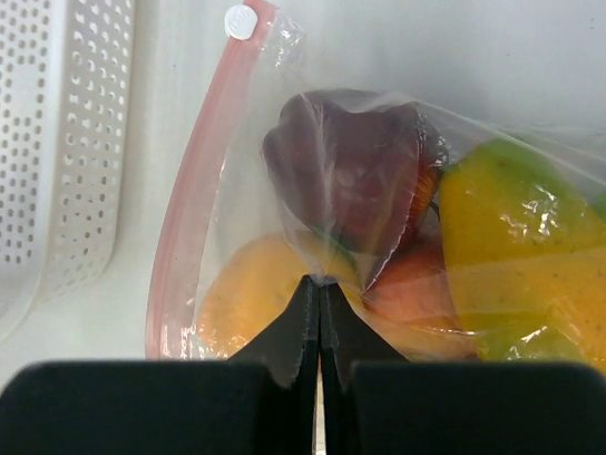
What's the z-distance of the spot at pixel (558, 68) from the camera?
Answer: The camera is 24.2 centimeters from the spot at pixel (558, 68).
What's the z-distance of the spot at pixel (510, 13) from the camera?
Answer: The camera is 25.0 centimeters from the spot at pixel (510, 13).
What's the z-distance of the spot at pixel (336, 200) from the camera?
Answer: The camera is 18.2 centimeters from the spot at pixel (336, 200).
What's the z-distance of the spot at pixel (182, 36) from the camera?
Answer: The camera is 31.2 centimeters from the spot at pixel (182, 36).
